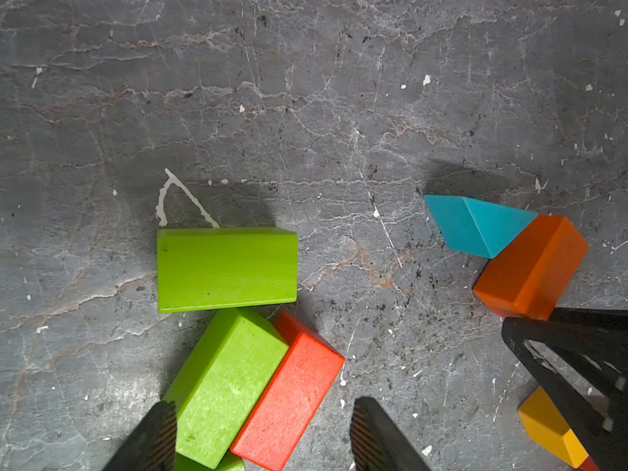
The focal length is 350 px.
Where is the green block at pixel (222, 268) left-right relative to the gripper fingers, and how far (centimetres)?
1.8cm left, more or less.
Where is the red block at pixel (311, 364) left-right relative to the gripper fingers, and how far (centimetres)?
2.2cm right, more or less.
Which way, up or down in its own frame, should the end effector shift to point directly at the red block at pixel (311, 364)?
Shift down.
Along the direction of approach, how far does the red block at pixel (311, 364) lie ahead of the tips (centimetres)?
About 5.6cm.
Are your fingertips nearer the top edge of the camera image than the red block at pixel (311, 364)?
No.
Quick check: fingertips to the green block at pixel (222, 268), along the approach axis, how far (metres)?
I'd say 0.060m.
